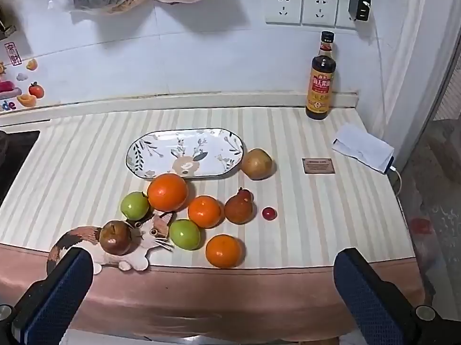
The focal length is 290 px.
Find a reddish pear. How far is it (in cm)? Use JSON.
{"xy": [241, 205], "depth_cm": 55.3}
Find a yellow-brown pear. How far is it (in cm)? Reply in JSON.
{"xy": [257, 162], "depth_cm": 61.8}
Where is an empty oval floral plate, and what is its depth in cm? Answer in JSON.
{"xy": [185, 152], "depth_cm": 71.3}
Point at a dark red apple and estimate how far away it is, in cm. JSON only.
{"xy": [116, 236], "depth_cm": 51.3}
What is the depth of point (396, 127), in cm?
68.2
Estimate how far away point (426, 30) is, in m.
0.47
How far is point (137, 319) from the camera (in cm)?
50.5
